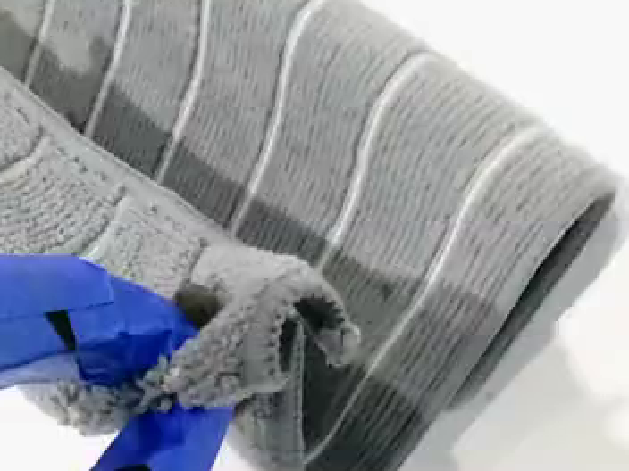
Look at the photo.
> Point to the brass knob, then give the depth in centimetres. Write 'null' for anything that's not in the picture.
null
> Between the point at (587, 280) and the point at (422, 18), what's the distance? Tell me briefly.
6.6 centimetres or so.
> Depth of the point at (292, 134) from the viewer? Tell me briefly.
That's 18.0 centimetres.
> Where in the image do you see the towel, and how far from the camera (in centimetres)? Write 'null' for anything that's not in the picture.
(252, 84), 18.5 centimetres
